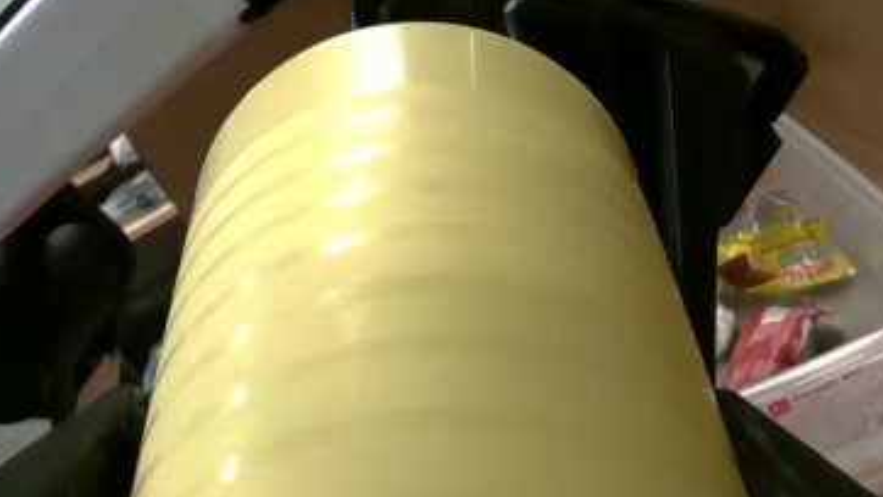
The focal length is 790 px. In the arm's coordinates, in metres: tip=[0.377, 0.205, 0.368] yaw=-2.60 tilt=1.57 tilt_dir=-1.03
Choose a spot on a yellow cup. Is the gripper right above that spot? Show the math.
Yellow cup: at (432, 415)
Spot straight below the gripper: (420, 426)
Gap right in the picture ≈ 0.012 m
Gap up in the picture ≈ -0.022 m
Picture right, in the arm's axes = (cos(yaw), sin(yaw)) = (cos(-2.60), sin(-2.60)) = (-0.857, -0.516)
Picture up, in the arm's axes = (-sin(yaw), cos(yaw)) = (0.516, -0.857)
Move = gap right · picture right + gap up · picture up = 0.012 · (-0.857, -0.516) + (-0.022) · (0.516, -0.857) = (-0.022, 0.013) m
Target = tip + move = (0.377, 0.205) + (-0.022, 0.013) = (0.355, 0.218) m
Length of the move = √((-0.022)² + 0.013²) = 0.026 m
Lined up (within 0.02 m)? 0.026 ≥ 0.02, so no
